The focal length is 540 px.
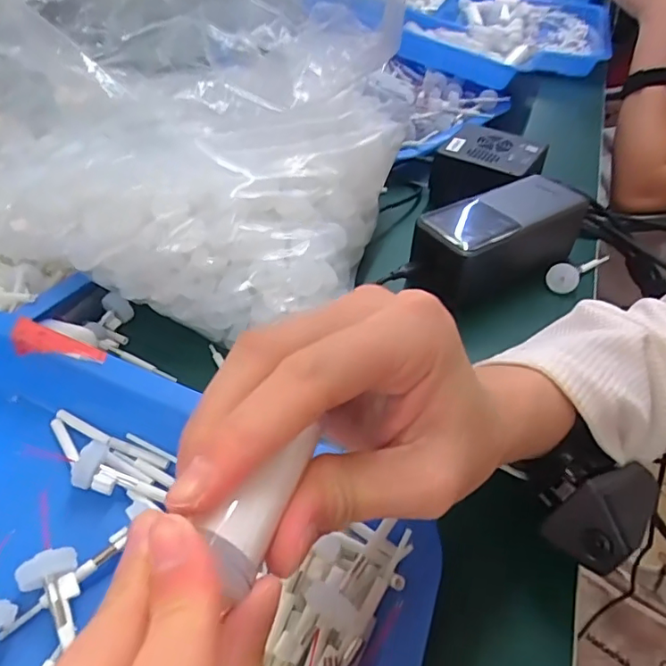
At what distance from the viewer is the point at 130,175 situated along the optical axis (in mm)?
321

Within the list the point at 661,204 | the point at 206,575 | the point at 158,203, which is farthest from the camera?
the point at 661,204

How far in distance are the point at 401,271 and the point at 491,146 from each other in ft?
0.552

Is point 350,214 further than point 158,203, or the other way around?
point 350,214

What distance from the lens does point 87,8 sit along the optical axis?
0.401 meters

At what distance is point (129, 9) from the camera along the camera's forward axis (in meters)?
0.410

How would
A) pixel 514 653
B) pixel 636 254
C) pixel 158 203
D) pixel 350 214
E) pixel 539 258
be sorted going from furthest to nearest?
pixel 636 254 → pixel 539 258 → pixel 350 214 → pixel 158 203 → pixel 514 653

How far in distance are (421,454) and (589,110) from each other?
71.3cm

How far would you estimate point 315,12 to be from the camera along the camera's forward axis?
359 millimetres

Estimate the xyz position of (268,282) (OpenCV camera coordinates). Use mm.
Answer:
(-37, -29, 311)

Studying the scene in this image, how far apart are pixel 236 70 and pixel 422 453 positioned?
1.299ft

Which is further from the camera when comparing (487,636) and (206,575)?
(487,636)

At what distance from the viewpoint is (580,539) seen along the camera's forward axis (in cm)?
21.5

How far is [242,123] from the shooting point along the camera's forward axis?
33.2 cm

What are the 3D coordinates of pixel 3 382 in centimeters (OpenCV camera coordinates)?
(-16.0, 2.4, 26.3)

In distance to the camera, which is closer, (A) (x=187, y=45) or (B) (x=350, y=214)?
(B) (x=350, y=214)

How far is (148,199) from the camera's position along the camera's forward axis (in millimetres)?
308

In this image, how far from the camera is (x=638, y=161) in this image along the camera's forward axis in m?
0.766

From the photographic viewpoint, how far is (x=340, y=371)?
0.445 ft

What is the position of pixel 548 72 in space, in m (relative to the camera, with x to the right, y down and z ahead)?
(0.290, -0.350, 0.730)

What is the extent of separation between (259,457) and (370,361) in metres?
0.039

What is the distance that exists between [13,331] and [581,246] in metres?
0.413
